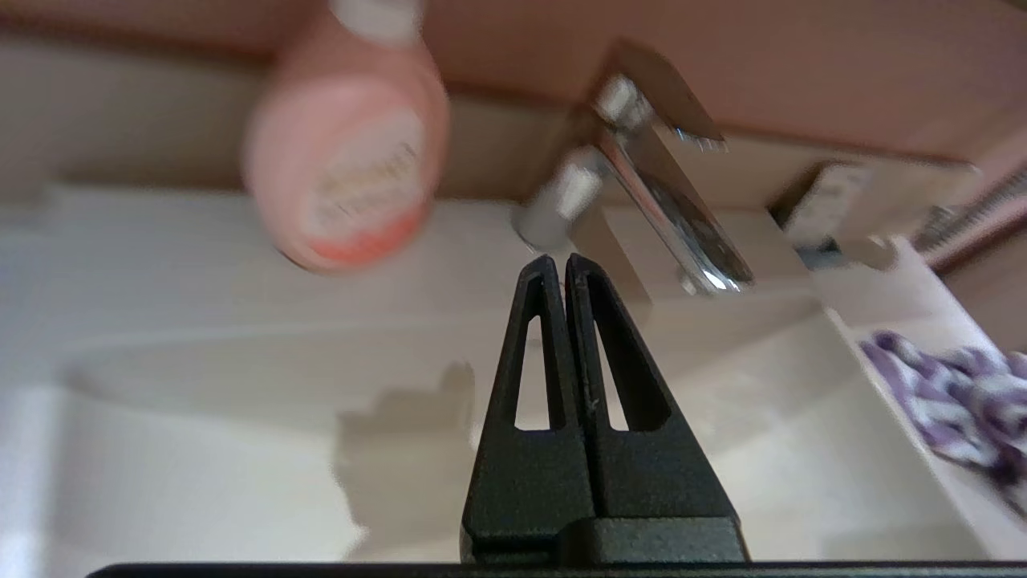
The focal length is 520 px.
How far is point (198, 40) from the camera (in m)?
0.280
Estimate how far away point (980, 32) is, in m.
0.440
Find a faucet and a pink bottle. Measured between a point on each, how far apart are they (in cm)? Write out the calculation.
Faucet: pixel (643, 101), depth ≈ 28.6 cm
Pink bottle: pixel (347, 139), depth ≈ 25.5 cm
Difference across the image ≈ 15.6 cm
Depth difference = 28.6 - 25.5 = 3.1 cm
Straight-line distance = sqrt(difference across the image^2 + depth difference^2) = sqrt(15.6^2 + 3.1^2) = 15.9 cm
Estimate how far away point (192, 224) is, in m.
0.334
